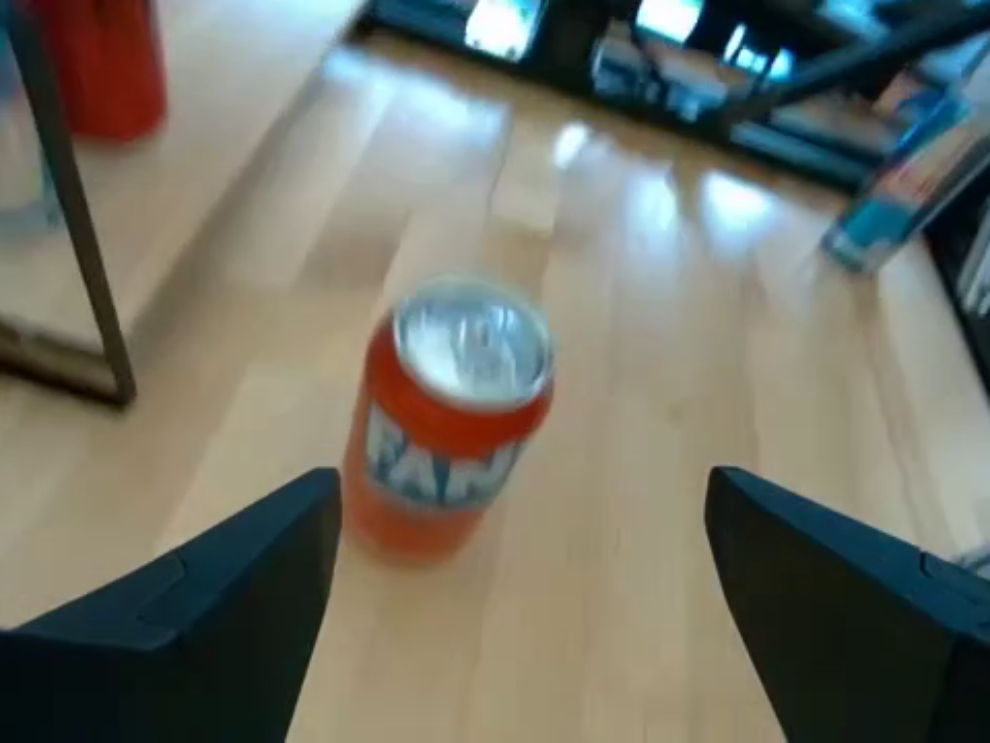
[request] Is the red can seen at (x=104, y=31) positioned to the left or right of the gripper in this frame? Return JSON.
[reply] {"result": "left"}
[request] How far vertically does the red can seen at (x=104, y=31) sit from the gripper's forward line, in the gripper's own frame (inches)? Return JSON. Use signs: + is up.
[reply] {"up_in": 3.9}
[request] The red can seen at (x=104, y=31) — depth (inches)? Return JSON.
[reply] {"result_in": 11.5}
